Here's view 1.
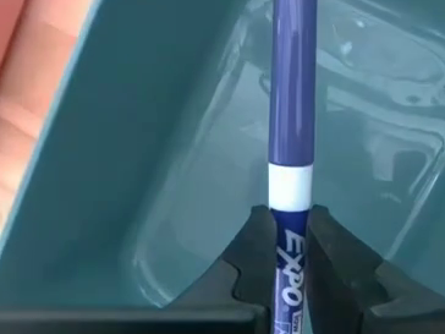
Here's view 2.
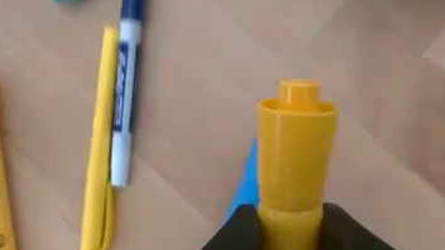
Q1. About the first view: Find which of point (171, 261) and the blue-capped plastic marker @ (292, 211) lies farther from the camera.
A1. point (171, 261)

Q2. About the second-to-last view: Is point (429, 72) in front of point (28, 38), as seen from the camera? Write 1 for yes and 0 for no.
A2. 1

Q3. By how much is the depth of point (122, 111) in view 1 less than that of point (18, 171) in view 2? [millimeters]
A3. 91 mm

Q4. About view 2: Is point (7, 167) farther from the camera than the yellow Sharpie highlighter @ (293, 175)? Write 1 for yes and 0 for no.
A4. 1

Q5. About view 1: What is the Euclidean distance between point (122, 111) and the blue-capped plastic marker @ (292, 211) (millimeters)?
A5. 86 mm

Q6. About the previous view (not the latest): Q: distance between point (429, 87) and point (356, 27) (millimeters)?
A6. 41 mm

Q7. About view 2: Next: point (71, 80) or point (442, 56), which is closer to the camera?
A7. point (442, 56)

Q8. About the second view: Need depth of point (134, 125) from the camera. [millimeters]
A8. 231 mm

